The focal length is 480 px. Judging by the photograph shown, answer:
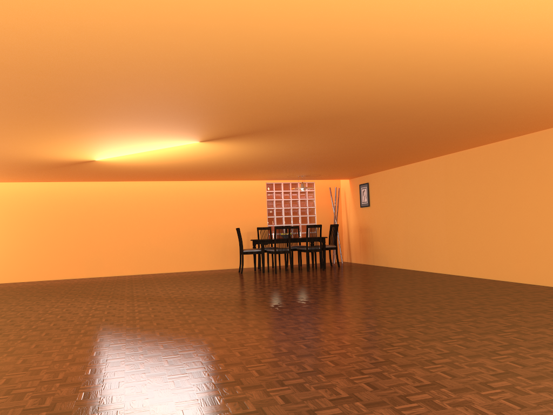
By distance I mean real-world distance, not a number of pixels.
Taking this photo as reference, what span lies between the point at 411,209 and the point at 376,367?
5568 millimetres

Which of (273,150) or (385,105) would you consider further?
(273,150)

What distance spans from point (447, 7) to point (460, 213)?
4.88 m

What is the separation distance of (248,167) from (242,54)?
4.77 meters

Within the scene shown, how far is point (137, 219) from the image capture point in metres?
9.04

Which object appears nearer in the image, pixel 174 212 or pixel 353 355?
pixel 353 355

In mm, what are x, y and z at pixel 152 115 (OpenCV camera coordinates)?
(-1020, -753, 3942)

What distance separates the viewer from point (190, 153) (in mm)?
5850

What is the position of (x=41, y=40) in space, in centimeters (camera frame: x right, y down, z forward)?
(-116, -82, 236)

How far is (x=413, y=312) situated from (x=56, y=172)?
18.2 feet

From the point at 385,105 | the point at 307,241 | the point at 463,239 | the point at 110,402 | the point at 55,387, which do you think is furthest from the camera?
the point at 307,241

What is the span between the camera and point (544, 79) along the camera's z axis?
3359 mm

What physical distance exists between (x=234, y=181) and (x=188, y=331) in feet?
20.3

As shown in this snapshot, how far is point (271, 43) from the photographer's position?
2511 mm

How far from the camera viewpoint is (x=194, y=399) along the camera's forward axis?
7.01 ft

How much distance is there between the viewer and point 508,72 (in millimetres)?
3155

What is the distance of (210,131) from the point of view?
15.2 feet

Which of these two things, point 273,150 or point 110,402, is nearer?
point 110,402

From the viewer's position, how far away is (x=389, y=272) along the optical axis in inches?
295

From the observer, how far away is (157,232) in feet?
30.0

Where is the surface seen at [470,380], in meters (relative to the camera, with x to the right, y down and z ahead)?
(0.91, 0.81, 2.24)

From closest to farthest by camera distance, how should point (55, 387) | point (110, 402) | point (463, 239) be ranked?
point (110, 402), point (55, 387), point (463, 239)

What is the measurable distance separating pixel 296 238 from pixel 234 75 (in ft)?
18.5
